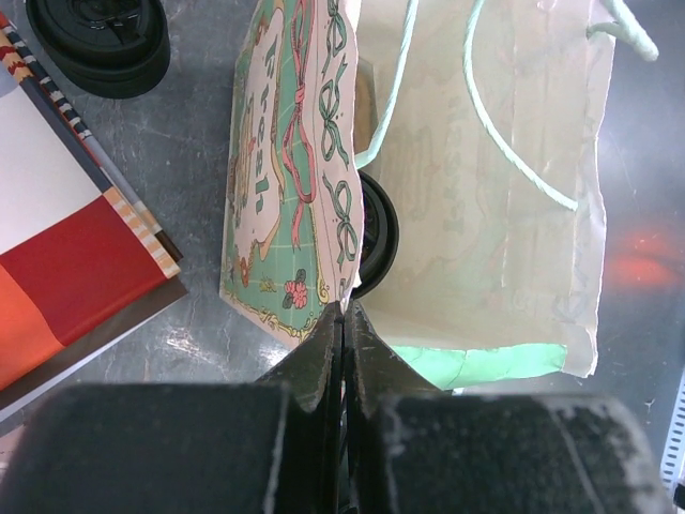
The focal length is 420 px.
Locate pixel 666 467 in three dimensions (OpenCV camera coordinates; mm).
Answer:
(431, 284, 565)

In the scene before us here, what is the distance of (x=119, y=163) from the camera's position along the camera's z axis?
13.66 inches

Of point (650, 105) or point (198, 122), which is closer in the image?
point (198, 122)

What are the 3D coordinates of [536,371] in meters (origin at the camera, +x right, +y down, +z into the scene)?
(0.086, 0.051, 0.190)

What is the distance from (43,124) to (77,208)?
6.8 centimetres

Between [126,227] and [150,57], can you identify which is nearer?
[150,57]

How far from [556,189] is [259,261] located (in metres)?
0.166

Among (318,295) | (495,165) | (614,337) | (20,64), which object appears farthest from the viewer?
(614,337)

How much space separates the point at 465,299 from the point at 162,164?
27.3 cm

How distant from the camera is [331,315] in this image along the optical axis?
0.415 ft

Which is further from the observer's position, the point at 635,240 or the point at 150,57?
the point at 635,240

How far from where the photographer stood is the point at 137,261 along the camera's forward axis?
0.344m

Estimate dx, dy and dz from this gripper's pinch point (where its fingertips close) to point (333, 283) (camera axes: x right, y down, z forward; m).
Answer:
(-0.004, -0.009, 0.007)

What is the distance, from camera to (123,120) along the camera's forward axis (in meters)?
0.347

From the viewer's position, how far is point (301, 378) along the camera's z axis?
8.2 centimetres

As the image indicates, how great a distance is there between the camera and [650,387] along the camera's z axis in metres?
0.551

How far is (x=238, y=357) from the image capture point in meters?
0.381

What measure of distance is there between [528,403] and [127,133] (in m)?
0.390

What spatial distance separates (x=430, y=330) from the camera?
0.872 ft

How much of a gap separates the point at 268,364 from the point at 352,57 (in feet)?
1.015

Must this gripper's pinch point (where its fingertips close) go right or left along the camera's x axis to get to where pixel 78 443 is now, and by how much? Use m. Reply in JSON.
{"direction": "left", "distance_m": 0.019}

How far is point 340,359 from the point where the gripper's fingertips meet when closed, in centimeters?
5.1

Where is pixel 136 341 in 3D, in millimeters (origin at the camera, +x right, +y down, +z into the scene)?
(-180, 70, 354)

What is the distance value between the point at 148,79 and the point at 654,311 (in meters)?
0.641

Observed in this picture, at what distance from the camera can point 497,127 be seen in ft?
0.828

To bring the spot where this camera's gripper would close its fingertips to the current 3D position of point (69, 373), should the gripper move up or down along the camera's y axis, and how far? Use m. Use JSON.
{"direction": "down", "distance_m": 0.075}

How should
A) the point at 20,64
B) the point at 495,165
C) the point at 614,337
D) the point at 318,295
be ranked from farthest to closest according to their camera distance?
the point at 614,337, the point at 20,64, the point at 495,165, the point at 318,295
